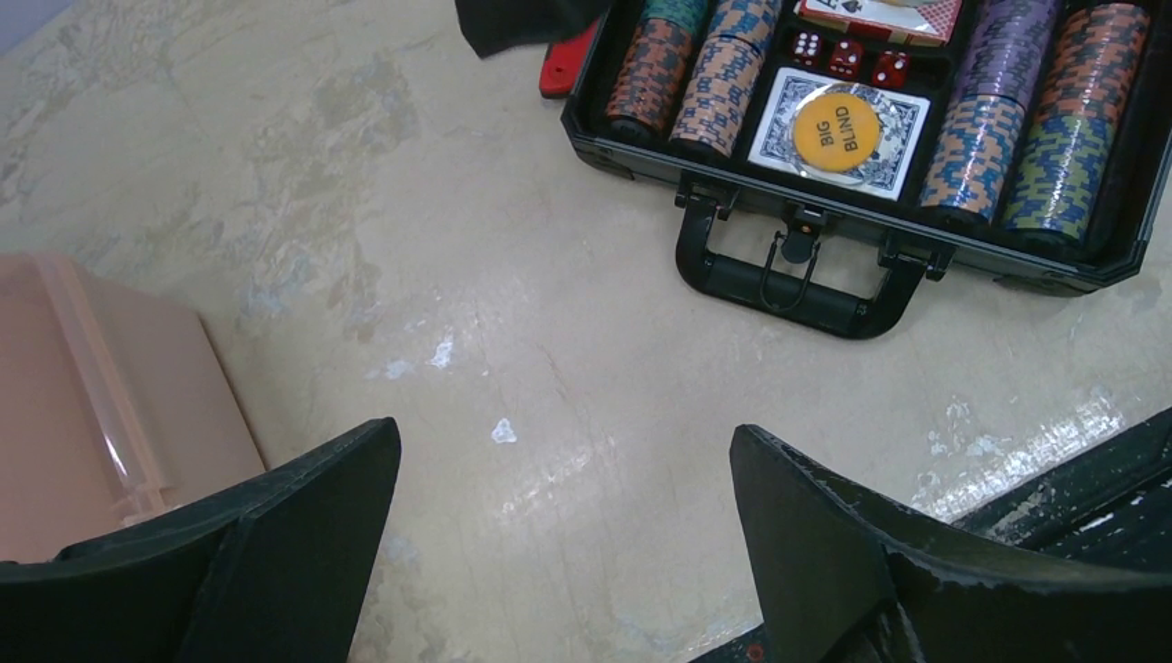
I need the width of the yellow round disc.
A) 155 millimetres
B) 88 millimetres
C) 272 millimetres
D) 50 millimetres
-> D) 50 millimetres
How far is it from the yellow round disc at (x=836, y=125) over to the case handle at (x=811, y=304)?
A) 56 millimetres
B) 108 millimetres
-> B) 108 millimetres
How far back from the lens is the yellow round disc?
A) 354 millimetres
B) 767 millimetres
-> A) 354 millimetres
